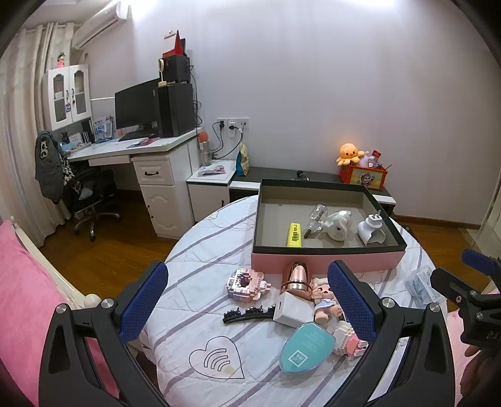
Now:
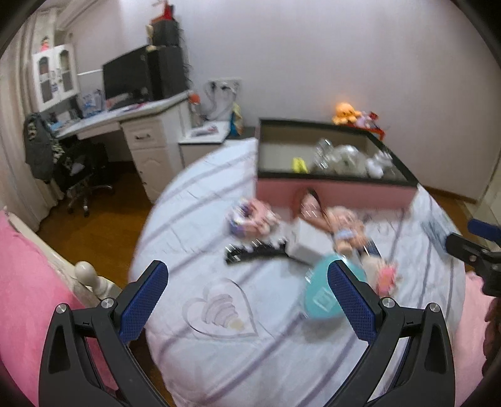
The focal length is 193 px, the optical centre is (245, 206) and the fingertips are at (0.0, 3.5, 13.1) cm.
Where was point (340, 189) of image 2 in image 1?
[328, 259]
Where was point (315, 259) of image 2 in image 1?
[296, 324]
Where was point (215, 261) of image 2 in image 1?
[215, 320]
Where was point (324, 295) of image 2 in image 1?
[298, 356]
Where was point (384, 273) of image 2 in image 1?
[353, 338]
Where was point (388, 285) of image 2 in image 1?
[354, 348]
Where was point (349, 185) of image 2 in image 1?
[337, 255]
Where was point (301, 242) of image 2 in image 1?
[284, 312]
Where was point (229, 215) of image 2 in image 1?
[227, 283]
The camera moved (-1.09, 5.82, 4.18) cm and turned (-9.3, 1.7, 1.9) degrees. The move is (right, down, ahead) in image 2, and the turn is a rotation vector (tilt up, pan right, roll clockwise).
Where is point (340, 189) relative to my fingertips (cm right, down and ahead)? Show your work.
Same point in image 1: (328, 259)
Lens distortion: too large to triangulate
Estimated depth: about 25.1 cm
Right of the camera: about 13.5 cm
Down from the camera: about -2.3 cm
From the fingertips = (right, down, depth) - fingertips = (13.5, -2.3, 25.1) - (0.0, 3.5, 13.1) = (13.5, -5.8, 12.0) cm
Between the fingers? no
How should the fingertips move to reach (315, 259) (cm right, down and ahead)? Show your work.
Same point in image 1: (296, 324)
Lens distortion: too large to triangulate
Estimated depth: about 19.5 cm
Right of the camera: about 7.6 cm
Down from the camera: about 5.8 cm
From the fingertips = (right, down, depth) - fingertips = (7.6, 5.8, 19.5) - (0.0, 3.5, 13.1) = (7.6, 2.3, 6.4) cm
Between the fingers? no
